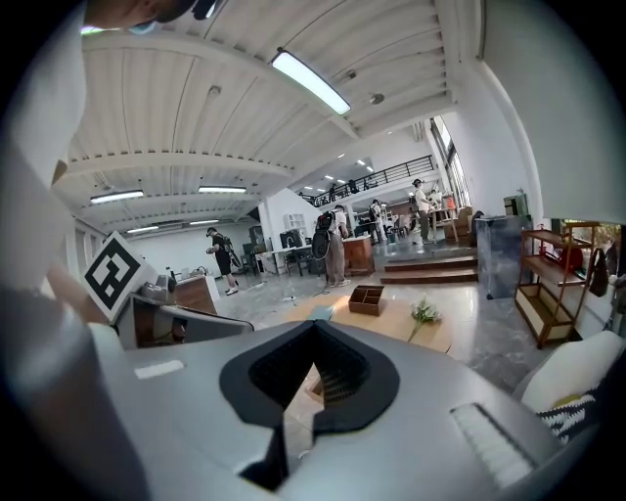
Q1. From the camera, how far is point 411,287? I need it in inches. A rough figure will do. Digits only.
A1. 71

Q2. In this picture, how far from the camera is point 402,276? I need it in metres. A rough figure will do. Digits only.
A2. 2.03

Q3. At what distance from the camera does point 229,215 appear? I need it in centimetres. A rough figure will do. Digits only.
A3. 472

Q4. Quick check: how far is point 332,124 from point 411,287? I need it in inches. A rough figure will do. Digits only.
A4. 115

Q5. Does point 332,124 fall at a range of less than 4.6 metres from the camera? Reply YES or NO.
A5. YES

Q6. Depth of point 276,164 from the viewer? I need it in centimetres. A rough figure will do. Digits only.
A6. 315

